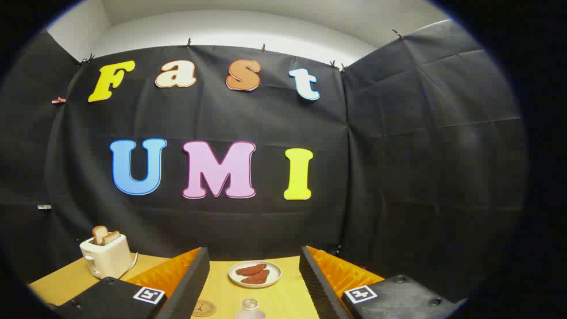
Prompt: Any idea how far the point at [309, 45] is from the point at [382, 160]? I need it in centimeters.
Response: 110.7

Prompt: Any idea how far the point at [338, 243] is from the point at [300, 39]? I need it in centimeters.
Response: 167.0

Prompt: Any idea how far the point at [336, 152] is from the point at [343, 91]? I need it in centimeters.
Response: 51.4

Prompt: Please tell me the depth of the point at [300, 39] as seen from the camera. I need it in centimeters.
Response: 118.8

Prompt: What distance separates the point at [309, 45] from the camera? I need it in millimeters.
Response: 1205

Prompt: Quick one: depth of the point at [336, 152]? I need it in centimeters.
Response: 105.9

